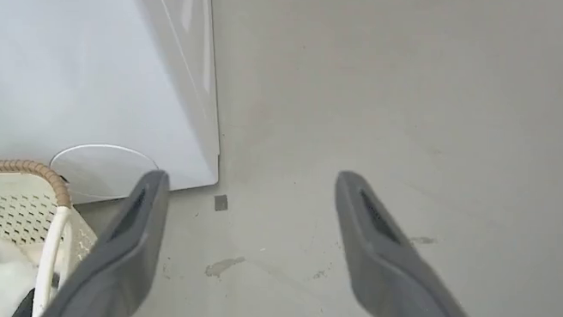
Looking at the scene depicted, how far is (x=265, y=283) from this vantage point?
0.459 meters

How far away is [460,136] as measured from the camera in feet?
1.773

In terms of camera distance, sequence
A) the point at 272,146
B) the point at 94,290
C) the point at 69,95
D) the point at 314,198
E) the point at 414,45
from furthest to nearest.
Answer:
the point at 414,45 > the point at 272,146 > the point at 314,198 > the point at 69,95 > the point at 94,290

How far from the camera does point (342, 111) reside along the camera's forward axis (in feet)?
1.884

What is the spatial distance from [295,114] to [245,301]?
0.841 feet

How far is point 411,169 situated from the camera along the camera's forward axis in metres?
0.521

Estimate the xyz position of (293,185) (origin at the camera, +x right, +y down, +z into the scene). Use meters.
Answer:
(0.013, 0.034, 0.521)

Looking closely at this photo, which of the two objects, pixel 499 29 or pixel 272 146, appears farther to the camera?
pixel 499 29

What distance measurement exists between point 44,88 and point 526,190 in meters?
0.507

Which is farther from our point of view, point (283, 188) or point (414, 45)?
point (414, 45)

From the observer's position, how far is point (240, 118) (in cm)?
58.4

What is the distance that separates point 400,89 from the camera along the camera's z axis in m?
0.586

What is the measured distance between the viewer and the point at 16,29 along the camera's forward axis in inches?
10.72

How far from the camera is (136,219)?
91 millimetres

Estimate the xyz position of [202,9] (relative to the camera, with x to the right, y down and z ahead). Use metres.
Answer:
(-0.113, -0.210, 0.583)

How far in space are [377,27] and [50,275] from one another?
1.820ft

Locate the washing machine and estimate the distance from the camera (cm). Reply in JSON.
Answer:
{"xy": [36, 27], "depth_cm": 27.4}

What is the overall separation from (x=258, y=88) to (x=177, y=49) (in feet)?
0.830
